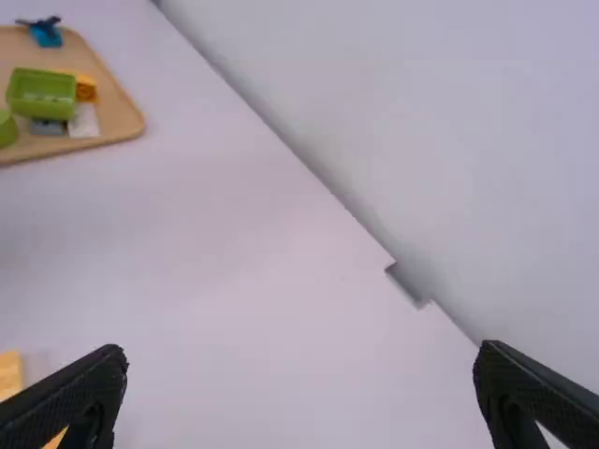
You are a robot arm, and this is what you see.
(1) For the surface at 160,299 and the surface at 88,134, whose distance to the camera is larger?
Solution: The surface at 88,134.
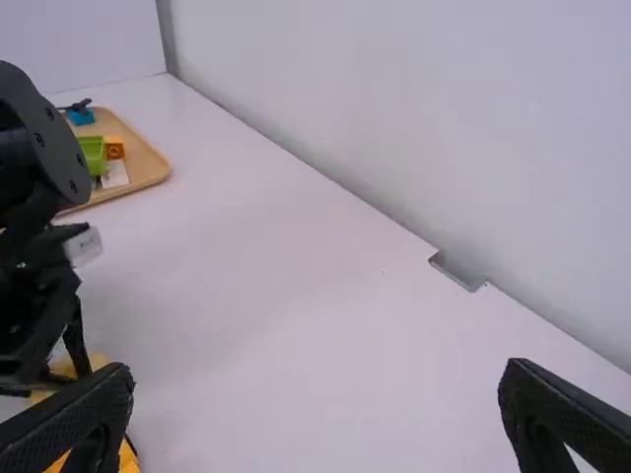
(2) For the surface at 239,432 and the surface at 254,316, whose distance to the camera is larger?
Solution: The surface at 254,316.
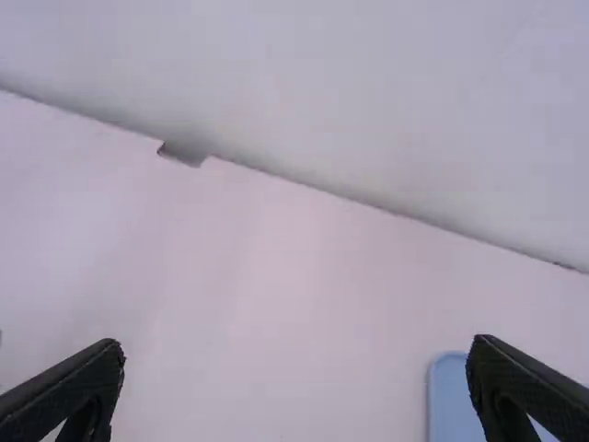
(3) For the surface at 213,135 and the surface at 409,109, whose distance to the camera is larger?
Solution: The surface at 213,135.
